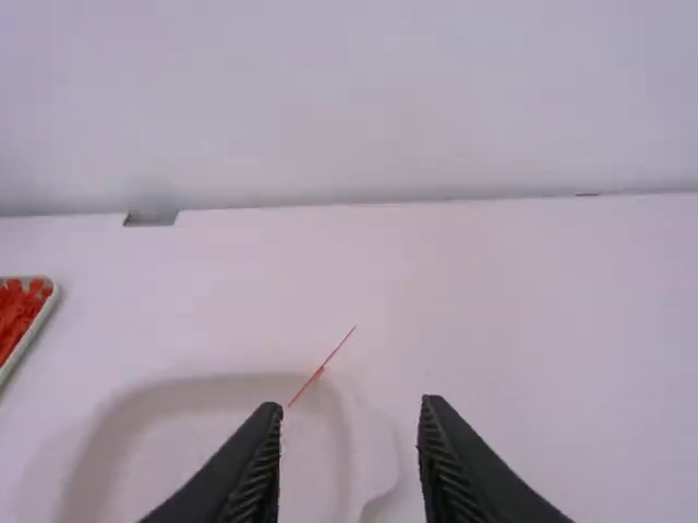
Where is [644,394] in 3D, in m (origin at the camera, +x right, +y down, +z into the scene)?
(0.242, 0.106, 0.349)

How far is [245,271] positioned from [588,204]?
439 millimetres

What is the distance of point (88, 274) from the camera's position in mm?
470

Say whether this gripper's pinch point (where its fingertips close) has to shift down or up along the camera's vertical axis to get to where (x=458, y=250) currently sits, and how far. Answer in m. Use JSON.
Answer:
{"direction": "up", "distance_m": 0.054}

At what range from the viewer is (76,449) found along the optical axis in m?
0.283

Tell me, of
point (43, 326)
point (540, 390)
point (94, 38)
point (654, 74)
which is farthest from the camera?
point (654, 74)

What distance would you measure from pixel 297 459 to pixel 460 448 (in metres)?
0.275

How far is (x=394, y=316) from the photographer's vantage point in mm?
416

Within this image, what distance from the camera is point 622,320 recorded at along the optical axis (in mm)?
407

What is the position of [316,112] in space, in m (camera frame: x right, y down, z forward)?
(-0.039, -0.180, 0.499)

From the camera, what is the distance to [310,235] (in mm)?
513

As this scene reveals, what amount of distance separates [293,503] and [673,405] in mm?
308

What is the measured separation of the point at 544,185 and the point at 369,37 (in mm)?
303

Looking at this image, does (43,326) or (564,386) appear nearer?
(564,386)

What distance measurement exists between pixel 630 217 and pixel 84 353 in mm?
627

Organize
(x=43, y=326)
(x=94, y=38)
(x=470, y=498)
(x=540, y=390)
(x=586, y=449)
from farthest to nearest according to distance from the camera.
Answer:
(x=94, y=38), (x=43, y=326), (x=540, y=390), (x=586, y=449), (x=470, y=498)

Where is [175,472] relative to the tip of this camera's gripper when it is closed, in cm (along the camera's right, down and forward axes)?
(-12.8, 11.5, 21.3)

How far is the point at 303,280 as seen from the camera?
0.455m

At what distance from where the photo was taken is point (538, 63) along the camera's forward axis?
0.471 meters

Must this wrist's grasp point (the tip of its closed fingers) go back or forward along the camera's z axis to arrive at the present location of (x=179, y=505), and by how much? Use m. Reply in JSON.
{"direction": "back", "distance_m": 0.039}

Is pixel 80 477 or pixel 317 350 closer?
pixel 80 477

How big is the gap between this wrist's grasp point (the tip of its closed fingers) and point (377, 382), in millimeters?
275

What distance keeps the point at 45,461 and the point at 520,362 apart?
1.199 feet

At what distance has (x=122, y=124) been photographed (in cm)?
50.1

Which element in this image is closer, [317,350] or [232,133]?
[317,350]

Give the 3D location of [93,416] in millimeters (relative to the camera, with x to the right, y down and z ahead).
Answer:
(-182, 107, 301)

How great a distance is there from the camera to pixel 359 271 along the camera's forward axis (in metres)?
0.464
